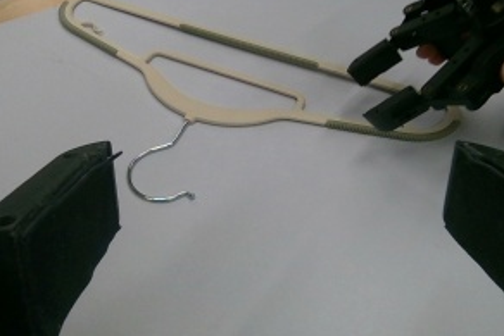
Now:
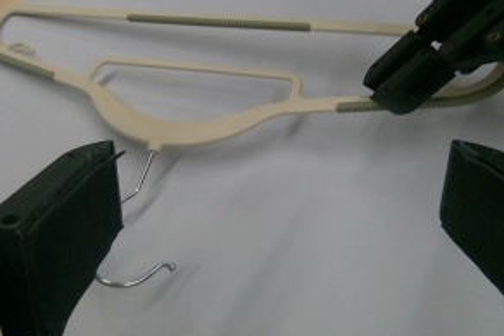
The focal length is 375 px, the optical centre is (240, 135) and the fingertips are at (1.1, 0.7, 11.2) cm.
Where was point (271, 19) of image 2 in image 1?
[291, 49]
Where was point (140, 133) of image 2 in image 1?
[180, 106]
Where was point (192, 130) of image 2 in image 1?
[219, 113]
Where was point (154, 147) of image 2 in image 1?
[189, 117]
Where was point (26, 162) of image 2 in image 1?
[89, 109]
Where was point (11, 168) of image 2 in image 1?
[77, 110]
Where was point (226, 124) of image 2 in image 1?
[244, 116]
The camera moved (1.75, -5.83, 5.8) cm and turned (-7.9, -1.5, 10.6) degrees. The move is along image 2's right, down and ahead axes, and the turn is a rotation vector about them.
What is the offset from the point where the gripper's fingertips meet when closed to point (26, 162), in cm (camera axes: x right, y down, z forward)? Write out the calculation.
In image 1: (89, 109)
Lens distortion: small
Corrected for the turn = (89, 109) rotated by (7.9, 1.5, -10.6) degrees = (91, 85)
Parallax in y = 85 - 162 = -77 px
Pixels from centre = 85 - 135 = -50 px
Depth = (focal length × move down - pixels from centre × move ahead) / parallax = (375 × (-5.83) - (-50) × 5.8) / (-77) = (-2186.25 - (-290)) / (-77) = -1896.25 / (-77) = 24.6 cm
Right of the camera = (x - centre x) × depth / focal length = (26 - 240) × 24.6 / 375 = -14.0 cm
Down from the camera = (y - centre y) × depth / focal length = (162 - 135) × 24.6 / 375 = 1.8 cm
From the fingertips = (right, down, depth) - fingertips = (-14.0, 1.8, 24.6) - (1.1, 0.7, 11.2) = (-15.1, 1.1, 13.4) cm
Between the fingers? no
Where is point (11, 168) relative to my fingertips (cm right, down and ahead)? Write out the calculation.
In image 1: (77, 110)
Lens distortion: small
Corrected for the turn = (77, 110) rotated by (7.9, 1.5, -10.6) degrees = (80, 88)
Parallax in y = 88 - 168 = -80 px
Pixels from centre = 88 - 135 = -47 px
Depth = (focal length × move down - pixels from centre × move ahead) / parallax = (375 × (-5.83) - (-47) × 5.8) / (-80) = (-2186.25 - (-272.6)) / (-80) = -1913.65 / (-80) = 23.9 cm
Right of the camera = (x - centre x) × depth / focal length = (11 - 240) × 23.9 / 375 = -14.6 cm
Down from the camera = (y - centre y) × depth / focal length = (168 - 135) × 23.9 / 375 = 2.1 cm
From the fingertips = (right, down, depth) - fingertips = (-14.6, 2.1, 23.9) - (1.1, 0.7, 11.2) = (-15.7, 1.4, 12.7) cm
Between the fingers? no
